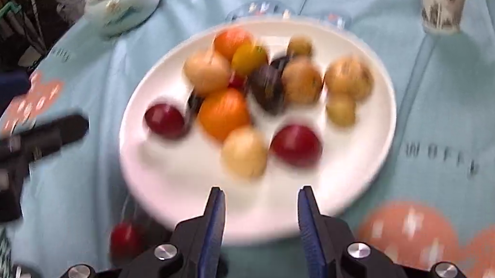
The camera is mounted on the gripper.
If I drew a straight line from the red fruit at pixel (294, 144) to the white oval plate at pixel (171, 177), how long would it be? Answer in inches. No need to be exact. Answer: 5 in
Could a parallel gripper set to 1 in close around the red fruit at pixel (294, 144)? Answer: nope
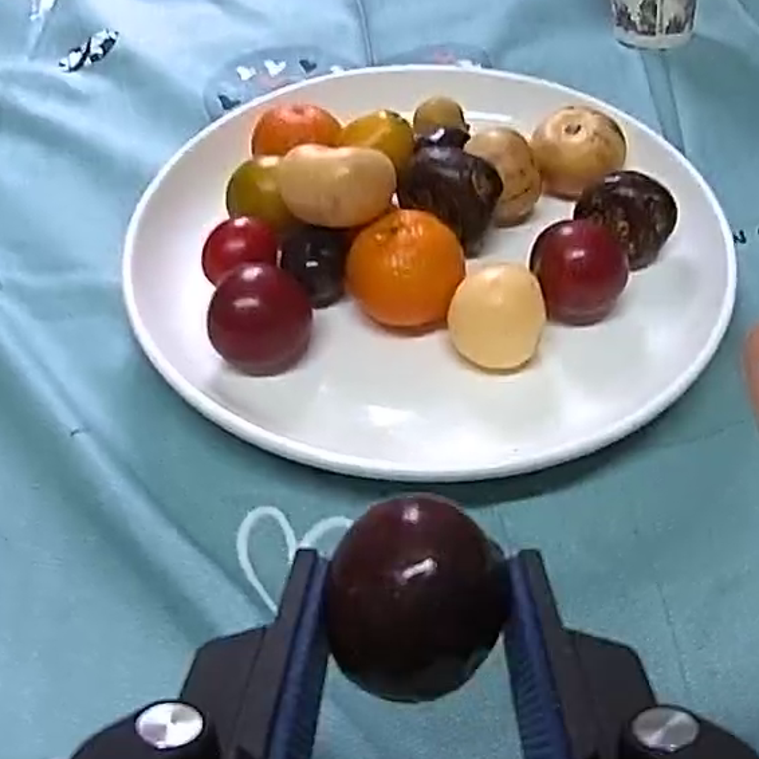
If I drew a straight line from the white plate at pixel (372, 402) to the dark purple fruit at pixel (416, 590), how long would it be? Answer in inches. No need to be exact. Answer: 8 in
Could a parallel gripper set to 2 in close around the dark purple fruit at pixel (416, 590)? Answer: yep
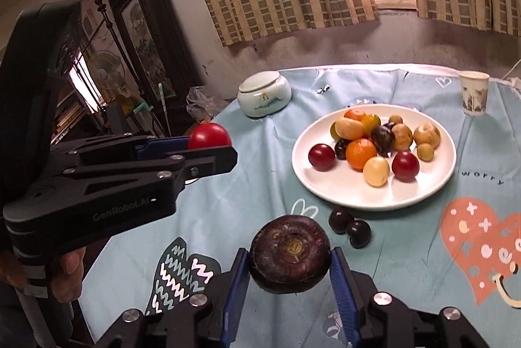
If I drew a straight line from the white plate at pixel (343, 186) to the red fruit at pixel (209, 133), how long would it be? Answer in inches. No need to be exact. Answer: 9 in
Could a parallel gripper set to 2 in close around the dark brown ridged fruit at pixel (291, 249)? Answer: yep
